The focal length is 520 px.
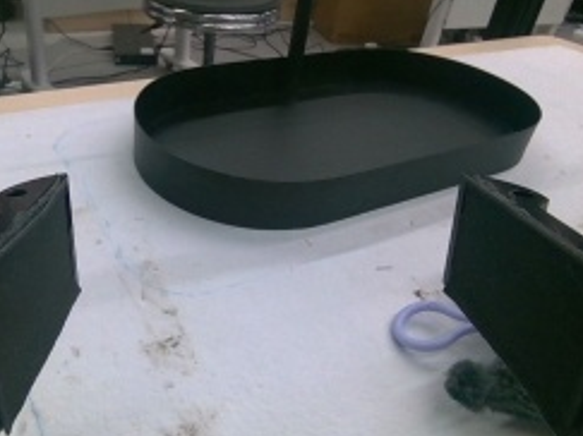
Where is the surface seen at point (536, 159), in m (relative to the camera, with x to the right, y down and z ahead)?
(0.168, -0.042, 0.390)

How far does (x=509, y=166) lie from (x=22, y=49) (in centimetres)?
190.2

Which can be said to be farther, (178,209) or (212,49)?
(212,49)

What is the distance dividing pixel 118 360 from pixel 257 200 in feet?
0.34

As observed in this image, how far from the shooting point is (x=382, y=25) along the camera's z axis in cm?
252.4

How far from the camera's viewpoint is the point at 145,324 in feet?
0.67

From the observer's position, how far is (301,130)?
0.36 metres

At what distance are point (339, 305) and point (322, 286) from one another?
1.2 cm

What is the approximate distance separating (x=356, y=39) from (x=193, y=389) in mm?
2536

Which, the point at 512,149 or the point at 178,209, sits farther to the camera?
the point at 512,149

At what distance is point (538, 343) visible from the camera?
3.41 inches

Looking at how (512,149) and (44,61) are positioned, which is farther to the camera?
(44,61)

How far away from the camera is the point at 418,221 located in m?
0.30

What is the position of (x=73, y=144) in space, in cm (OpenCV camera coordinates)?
(-13.6, -4.5, 30.6)

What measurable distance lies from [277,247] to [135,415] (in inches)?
4.34

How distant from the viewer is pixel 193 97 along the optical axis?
1.167 feet

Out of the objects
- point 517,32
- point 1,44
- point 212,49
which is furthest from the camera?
point 1,44

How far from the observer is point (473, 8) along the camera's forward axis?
2065mm

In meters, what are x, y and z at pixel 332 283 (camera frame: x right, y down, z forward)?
(0.017, 0.030, 0.244)

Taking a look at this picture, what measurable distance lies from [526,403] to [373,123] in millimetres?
241

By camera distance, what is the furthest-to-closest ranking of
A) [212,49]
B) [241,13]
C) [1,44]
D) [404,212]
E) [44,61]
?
[1,44] → [44,61] → [212,49] → [241,13] → [404,212]

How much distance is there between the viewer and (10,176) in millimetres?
269

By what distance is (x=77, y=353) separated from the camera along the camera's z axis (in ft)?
0.61
